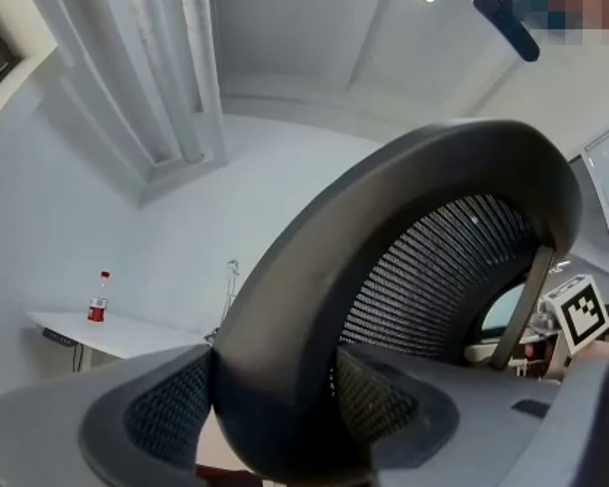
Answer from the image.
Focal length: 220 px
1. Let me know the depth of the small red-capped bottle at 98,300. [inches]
Approximately 23.3 inches.
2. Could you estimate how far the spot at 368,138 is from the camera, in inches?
Approximately 75.5 inches.
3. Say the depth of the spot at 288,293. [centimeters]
Approximately 7.8 centimeters.
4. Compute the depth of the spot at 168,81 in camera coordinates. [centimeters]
Approximately 78.0 centimeters.
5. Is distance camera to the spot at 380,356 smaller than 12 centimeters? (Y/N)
Y.
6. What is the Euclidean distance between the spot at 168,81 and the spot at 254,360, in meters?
Approximately 1.247 meters.
